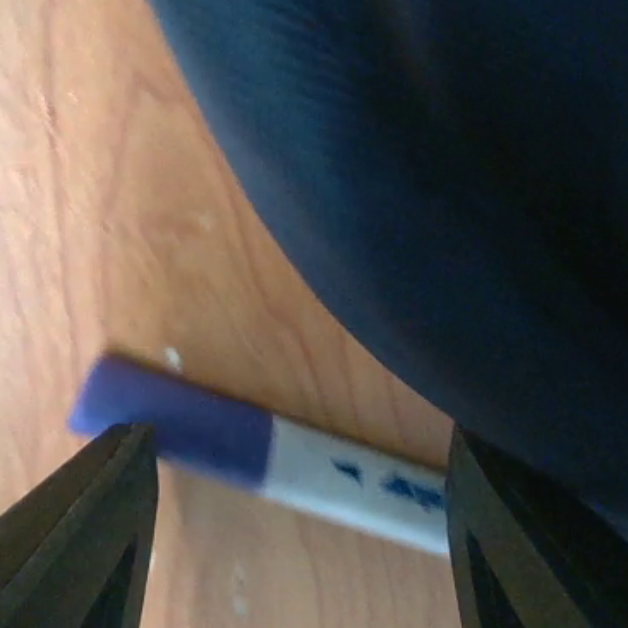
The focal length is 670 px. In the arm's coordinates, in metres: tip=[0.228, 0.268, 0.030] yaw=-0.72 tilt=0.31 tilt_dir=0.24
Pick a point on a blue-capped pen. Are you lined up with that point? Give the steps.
Blue-capped pen: pixel (337, 481)
Where the gripper would land: (286, 412)
Error right in the picture ~ 0.008 m
Error up in the picture ~ -0.011 m
Picture right, in the arm's axes = (cos(yaw), sin(yaw)) = (cos(-0.72), sin(-0.72)) = (0.752, -0.659)
Picture up, in the arm's axes = (-sin(yaw), cos(yaw)) = (0.659, 0.752)
Move = error right * picture right + error up * picture up = 0.008 * (0.752, -0.659) + (-0.011) * (0.659, 0.752) = (-0.001, -0.014) m
Goal = tip + move = (0.228, 0.268) + (-0.001, -0.014) = (0.227, 0.254) m
Distance to move = sqrt((-0.001)**2 + (-0.014)**2) = 0.014 m
Lined up (within 0.02 m)? 0.014 < 0.02, so yes
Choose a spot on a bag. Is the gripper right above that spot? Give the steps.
Bag: pixel (515, 120)
Where the gripper would land: (286, 412)
Error right in the picture ~ 0.033 m
Error up in the picture ~ 0.047 m
Picture right, in the arm's axes = (cos(yaw), sin(yaw)) = (cos(-0.72), sin(-0.72)) = (0.752, -0.659)
Picture up, in the arm's axes = (-sin(yaw), cos(yaw)) = (0.659, 0.752)
Move = error right * picture right + error up * picture up = 0.033 * (0.752, -0.659) + 0.047 * (0.659, 0.752) = (0.056, 0.014) m
Goal = tip + move = (0.228, 0.268) + (0.056, 0.014) = (0.284, 0.282) m
Distance to move = sqrt(0.056**2 + 0.014**2) = 0.058 m
Lined up (within 0.02 m)? 0.058 >= 0.02, so no
